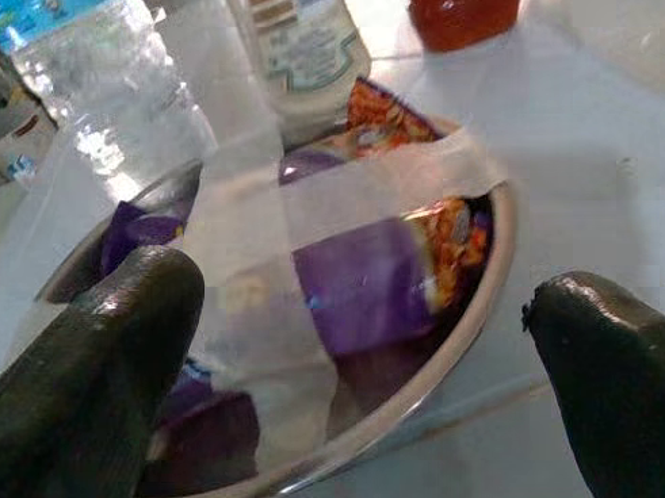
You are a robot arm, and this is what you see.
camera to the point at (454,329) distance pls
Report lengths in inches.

About 5 in from the camera.

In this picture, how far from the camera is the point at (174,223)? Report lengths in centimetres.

19 cm or so.

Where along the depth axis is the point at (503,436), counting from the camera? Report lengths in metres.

Roughly 0.12 m from the viewpoint.

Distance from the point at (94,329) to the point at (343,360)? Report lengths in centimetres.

The distance is about 8 cm.

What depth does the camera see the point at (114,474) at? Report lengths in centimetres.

Roughly 7 cm.

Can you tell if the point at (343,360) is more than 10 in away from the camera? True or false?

False

